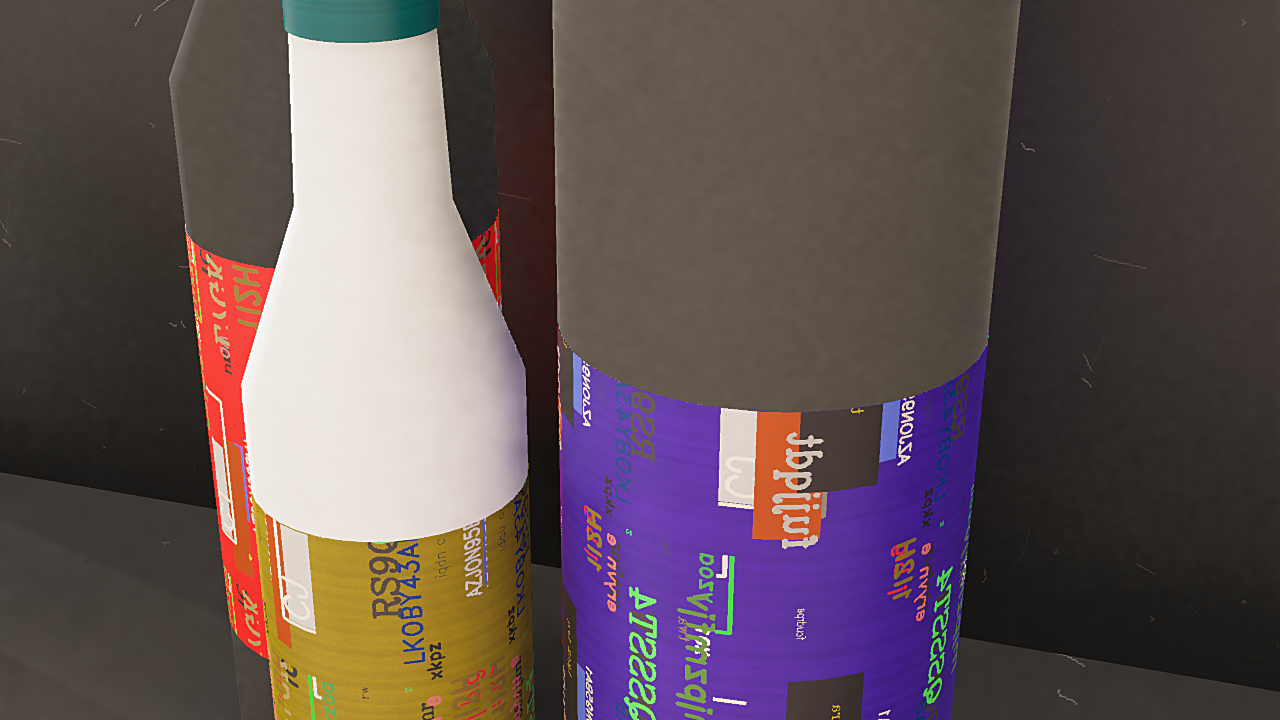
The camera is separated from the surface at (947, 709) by 15 inches.
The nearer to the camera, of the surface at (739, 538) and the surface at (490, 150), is the surface at (739, 538).
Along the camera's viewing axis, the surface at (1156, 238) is 18 inches out.
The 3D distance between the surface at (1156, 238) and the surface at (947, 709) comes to 6 inches.
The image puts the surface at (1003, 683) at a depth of 20 inches.
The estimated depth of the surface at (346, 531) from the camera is 14 inches.
